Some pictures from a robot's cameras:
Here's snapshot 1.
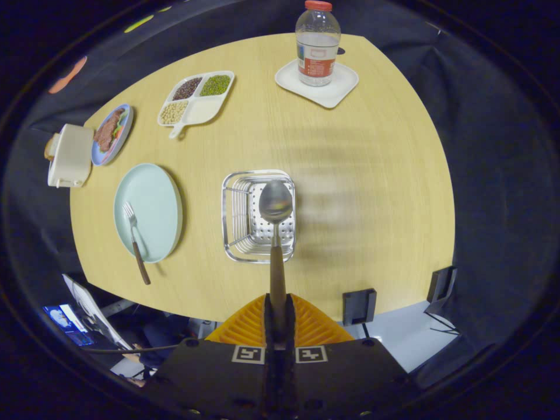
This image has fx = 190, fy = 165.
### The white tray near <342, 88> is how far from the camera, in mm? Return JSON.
{"value_mm": 254}

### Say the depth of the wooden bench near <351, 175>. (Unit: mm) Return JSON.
{"value_mm": 264}

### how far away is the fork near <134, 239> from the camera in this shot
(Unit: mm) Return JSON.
{"value_mm": 297}

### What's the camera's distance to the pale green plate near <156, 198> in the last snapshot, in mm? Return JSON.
{"value_mm": 301}

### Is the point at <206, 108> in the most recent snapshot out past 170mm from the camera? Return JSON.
{"value": true}

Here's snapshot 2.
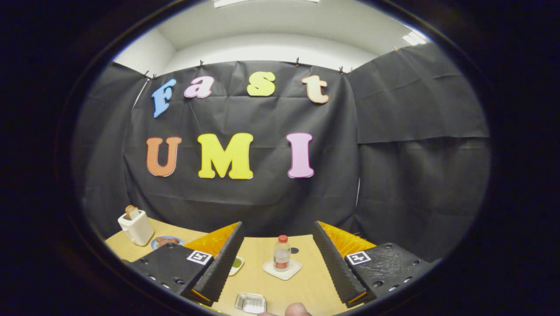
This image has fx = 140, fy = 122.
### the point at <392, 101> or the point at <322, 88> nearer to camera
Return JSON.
{"value": "point at <392, 101>"}

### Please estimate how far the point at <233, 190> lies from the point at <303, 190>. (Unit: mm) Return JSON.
{"value_mm": 460}

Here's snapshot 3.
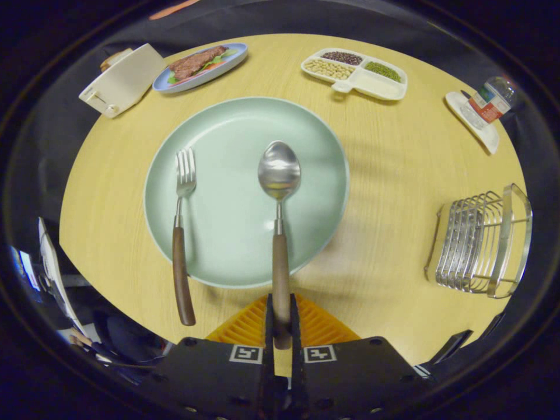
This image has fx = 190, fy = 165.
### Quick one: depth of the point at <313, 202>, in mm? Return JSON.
{"value_mm": 162}

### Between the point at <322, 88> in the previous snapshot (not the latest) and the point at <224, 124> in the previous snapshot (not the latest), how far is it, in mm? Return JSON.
{"value_mm": 876}

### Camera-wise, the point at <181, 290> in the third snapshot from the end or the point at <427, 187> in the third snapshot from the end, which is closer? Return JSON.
{"value": "point at <427, 187> in the third snapshot from the end"}

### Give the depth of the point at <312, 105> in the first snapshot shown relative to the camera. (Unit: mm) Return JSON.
{"value_mm": 271}

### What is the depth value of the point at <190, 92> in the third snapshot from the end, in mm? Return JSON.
{"value_mm": 287}

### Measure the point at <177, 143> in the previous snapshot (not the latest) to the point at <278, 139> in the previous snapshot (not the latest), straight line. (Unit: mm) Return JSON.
{"value_mm": 724}

